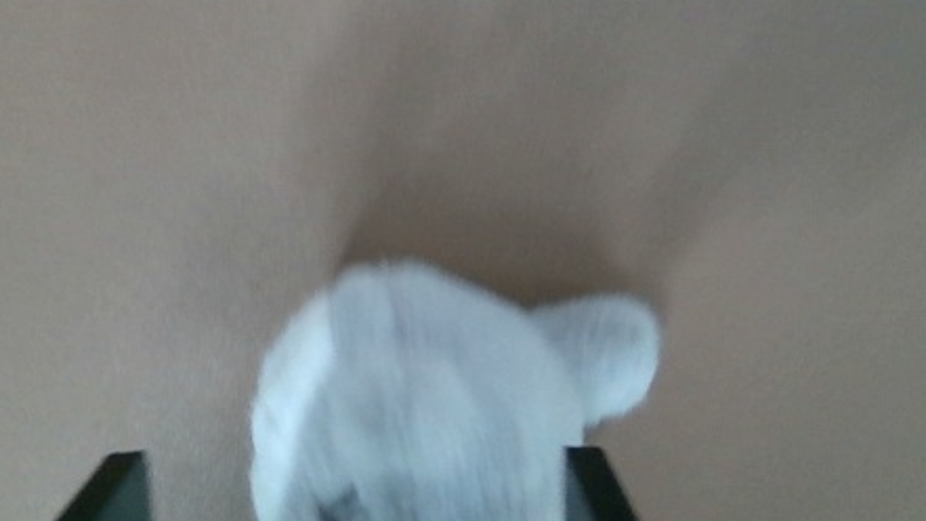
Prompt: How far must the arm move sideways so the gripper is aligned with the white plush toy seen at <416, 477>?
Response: Maybe 0.5 in to the right.

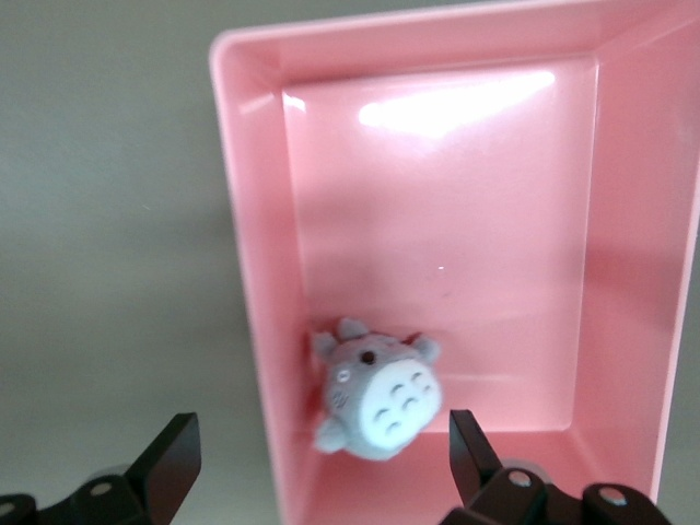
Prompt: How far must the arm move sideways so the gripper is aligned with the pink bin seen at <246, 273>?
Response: Maybe 1.9 in to the left.

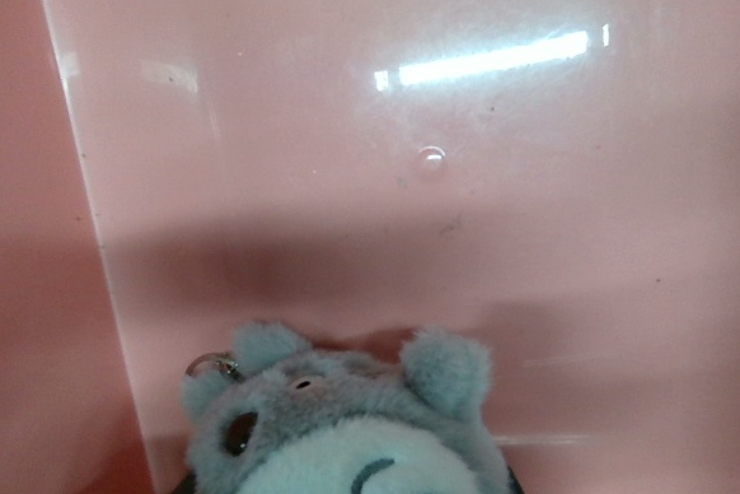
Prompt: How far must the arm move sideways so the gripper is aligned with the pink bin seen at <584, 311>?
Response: Maybe 2.9 in to the right.

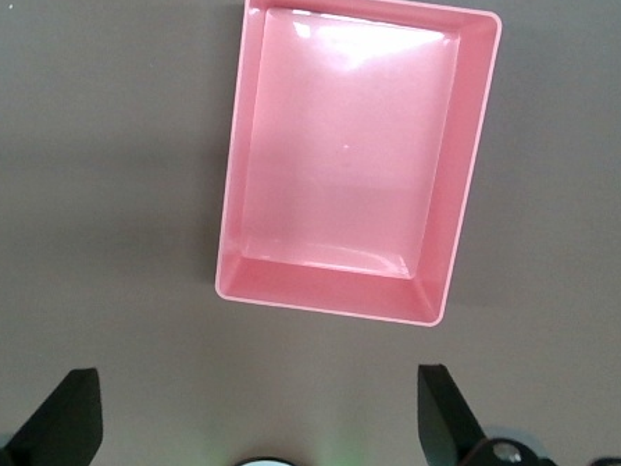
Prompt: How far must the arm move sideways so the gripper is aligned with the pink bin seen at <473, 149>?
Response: Maybe 7.4 in to the right.

